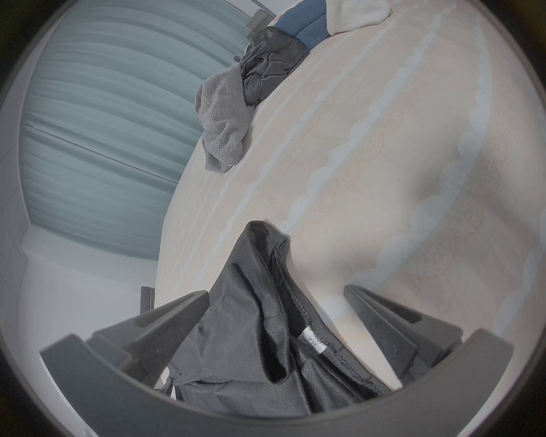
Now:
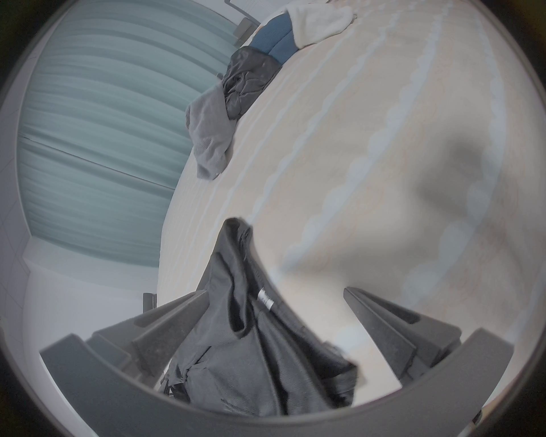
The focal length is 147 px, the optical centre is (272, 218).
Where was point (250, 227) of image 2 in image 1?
[286, 237]
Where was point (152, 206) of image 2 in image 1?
[153, 199]
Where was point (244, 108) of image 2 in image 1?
[265, 92]
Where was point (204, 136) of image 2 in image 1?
[217, 119]
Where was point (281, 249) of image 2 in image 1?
[341, 274]
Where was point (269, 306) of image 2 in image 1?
[317, 348]
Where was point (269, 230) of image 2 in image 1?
[319, 246]
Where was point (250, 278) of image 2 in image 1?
[289, 309]
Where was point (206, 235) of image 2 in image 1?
[216, 238]
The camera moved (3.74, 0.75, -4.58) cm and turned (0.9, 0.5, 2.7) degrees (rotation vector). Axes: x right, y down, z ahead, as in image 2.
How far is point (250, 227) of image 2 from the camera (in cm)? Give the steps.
Same point in image 1: (286, 237)
Lens distortion: small
Without the rotation = (286, 237) rotated by (-0.9, -0.5, -2.7) degrees = (286, 239)
Shift in x = 286 - 250 = 36 px
Pixels from centre = 286 - 272 = 14 px
Depth = (focal length * move right - pixels from centre * move ahead) / shift = (147 * 3.74 - 14 * (-4.58)) / 36 = (549.78 - (-64.12)) / 36 = 613.9 / 36 = 17.1 cm
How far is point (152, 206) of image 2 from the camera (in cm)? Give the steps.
Same point in image 1: (153, 199)
Lens distortion: too large to triangulate
Estimated depth ≈ 141.4 cm
